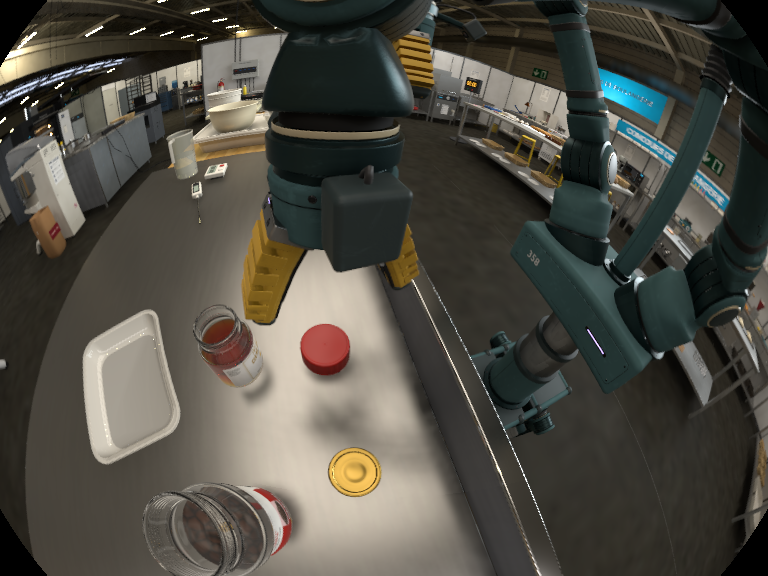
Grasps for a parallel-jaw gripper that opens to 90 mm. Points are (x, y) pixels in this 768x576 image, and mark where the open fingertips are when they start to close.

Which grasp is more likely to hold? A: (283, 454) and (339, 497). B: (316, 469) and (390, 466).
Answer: B

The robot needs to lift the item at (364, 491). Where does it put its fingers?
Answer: [[325, 452], [383, 491]]

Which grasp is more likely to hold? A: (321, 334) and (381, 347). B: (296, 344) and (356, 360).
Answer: B

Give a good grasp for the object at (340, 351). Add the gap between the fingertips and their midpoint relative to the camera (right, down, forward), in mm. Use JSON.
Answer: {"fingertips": [[294, 354], [357, 349]], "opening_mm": 85, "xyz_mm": [-77, 85, 340]}

